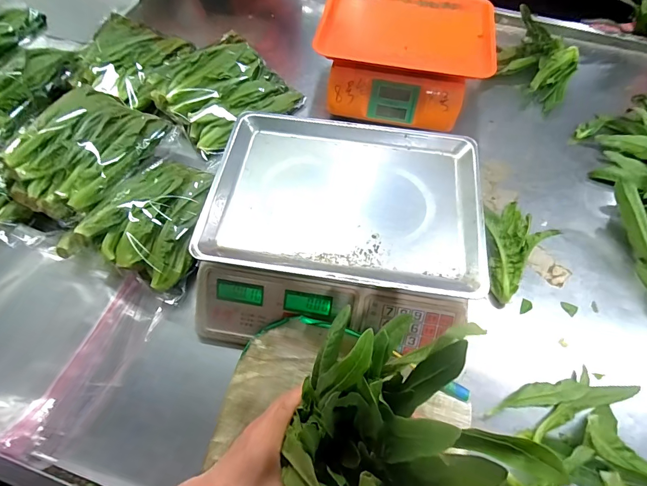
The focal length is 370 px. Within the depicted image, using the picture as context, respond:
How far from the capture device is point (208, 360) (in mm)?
471

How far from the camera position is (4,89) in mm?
522

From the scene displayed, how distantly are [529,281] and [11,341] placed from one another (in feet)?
2.334

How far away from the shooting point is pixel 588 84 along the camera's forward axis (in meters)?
0.768

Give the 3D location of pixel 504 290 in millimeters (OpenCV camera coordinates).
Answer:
(246, 64, 501)

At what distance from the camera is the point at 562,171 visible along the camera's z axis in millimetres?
641

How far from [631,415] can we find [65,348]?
28.15 inches

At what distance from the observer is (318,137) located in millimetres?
531

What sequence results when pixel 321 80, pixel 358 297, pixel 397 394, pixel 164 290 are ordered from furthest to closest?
1. pixel 321 80
2. pixel 164 290
3. pixel 358 297
4. pixel 397 394

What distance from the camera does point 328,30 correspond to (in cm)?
62.2

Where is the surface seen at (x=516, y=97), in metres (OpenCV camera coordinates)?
(0.371, -0.279, 0.709)

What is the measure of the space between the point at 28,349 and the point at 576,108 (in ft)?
3.247

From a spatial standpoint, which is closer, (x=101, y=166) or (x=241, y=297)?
(x=241, y=297)

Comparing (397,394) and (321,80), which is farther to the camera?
(321,80)

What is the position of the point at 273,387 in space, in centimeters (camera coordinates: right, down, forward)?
(-6.1, 17.7, 45.1)

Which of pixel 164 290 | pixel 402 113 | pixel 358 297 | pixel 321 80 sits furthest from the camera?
pixel 321 80

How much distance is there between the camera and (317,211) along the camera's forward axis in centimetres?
47.4

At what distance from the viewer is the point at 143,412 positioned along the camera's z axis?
43.3 centimetres

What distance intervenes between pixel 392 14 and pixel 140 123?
468 millimetres

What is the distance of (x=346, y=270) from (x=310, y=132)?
0.722 ft

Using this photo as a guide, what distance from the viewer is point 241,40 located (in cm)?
70.7

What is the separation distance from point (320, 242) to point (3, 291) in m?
0.452
